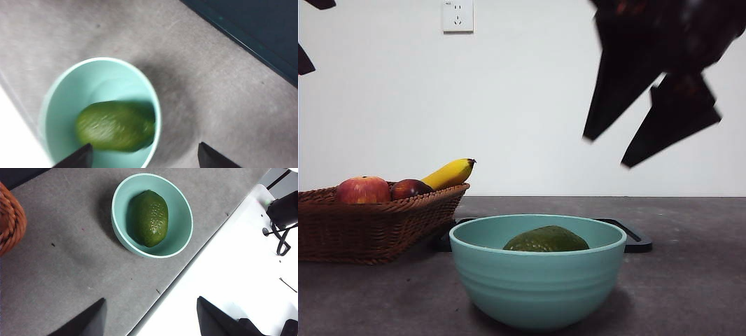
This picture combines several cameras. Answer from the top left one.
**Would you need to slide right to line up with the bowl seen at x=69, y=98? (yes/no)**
no

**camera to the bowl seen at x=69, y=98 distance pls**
0.230 meters

